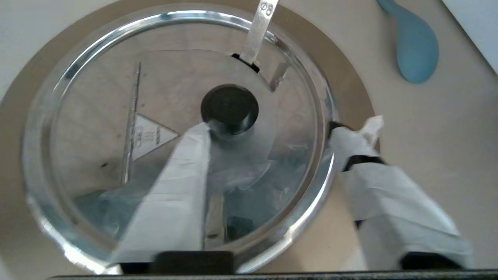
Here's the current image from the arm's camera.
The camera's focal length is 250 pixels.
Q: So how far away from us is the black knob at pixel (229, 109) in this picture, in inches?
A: 7.6 inches
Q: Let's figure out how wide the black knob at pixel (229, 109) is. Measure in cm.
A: 4.4 centimeters
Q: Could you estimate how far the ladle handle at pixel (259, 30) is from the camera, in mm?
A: 216 millimeters
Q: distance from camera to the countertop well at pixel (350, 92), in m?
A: 0.233 meters
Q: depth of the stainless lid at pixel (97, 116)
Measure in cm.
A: 20.6 centimeters
